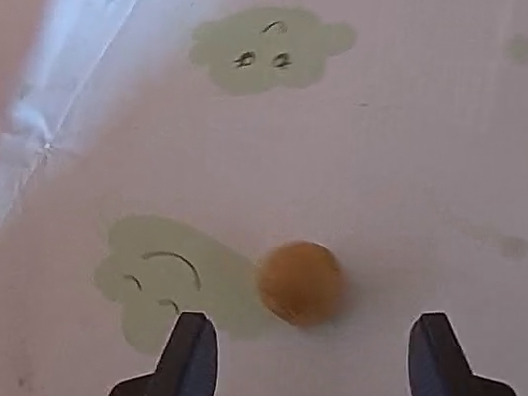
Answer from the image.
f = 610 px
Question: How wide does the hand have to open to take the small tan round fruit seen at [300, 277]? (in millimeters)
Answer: 24 millimeters wide.

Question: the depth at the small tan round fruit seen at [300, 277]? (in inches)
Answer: The camera is 6.3 inches from the small tan round fruit seen at [300, 277].

